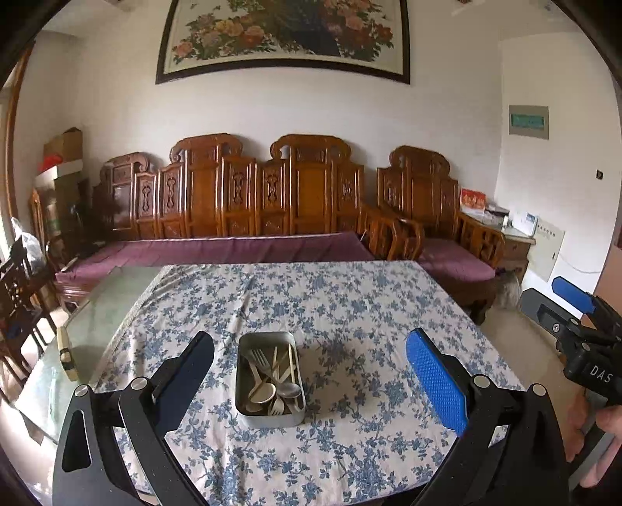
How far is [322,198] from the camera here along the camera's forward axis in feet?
4.898

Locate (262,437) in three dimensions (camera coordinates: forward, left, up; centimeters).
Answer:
(33.4, 8.5, -30.2)

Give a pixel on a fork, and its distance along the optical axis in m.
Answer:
(258, 359), 0.485 m

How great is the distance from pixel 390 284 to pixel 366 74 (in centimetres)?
143.2

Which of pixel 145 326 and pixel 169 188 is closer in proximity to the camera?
pixel 145 326

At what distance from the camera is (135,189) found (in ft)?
4.340

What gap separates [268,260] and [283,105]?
101.5 centimetres

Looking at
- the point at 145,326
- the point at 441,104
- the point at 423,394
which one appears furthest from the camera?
the point at 441,104

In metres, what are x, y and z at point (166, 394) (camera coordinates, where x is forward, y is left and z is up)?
(0.065, 0.051, -0.046)

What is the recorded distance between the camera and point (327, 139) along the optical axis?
54.59 inches

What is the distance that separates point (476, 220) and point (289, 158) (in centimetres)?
140.0

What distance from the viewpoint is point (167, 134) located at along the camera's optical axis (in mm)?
1260

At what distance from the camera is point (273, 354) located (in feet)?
1.677

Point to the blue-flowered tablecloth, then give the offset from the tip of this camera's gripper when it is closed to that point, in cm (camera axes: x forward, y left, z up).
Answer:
(349, 311), offset (54.4, -11.2, -9.9)

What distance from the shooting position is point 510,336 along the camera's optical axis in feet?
3.995

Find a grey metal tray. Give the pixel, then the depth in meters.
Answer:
(241, 373), 0.427 meters

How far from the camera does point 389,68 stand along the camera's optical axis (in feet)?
3.870

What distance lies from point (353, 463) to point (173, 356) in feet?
1.484

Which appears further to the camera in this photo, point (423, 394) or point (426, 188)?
point (426, 188)

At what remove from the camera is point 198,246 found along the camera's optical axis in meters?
1.315

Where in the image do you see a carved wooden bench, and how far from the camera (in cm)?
(249,202), 145.0 cm
